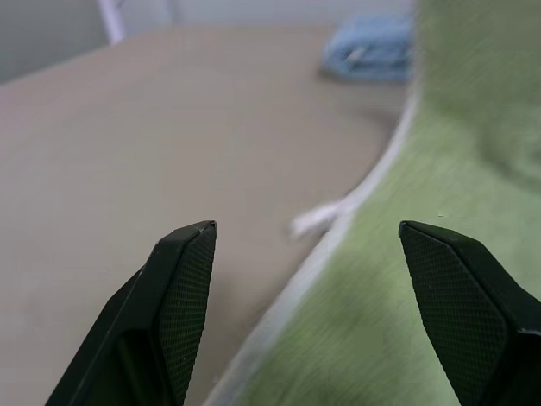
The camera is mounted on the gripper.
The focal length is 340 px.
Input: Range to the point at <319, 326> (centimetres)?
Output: about 13.5 cm
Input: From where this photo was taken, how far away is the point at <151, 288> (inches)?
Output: about 2.6 in
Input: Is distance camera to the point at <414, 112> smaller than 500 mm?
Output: yes
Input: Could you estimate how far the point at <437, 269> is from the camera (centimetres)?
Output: about 8.2 cm
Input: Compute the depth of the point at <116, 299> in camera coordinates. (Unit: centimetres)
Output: about 6.7 cm
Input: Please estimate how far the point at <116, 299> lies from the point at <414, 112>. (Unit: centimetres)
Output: about 24.8 cm
